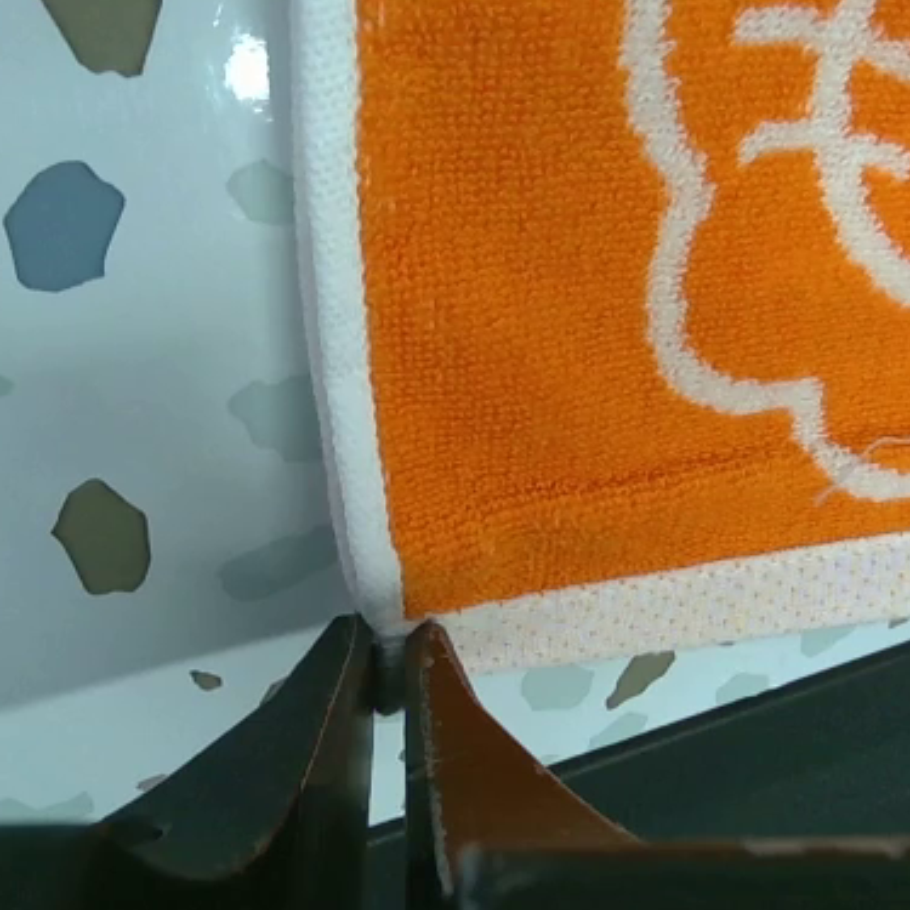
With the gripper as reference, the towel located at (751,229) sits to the right.
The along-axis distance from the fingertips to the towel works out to 3.3 cm.
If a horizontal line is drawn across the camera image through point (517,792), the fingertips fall above it.
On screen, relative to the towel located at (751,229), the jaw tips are lower.
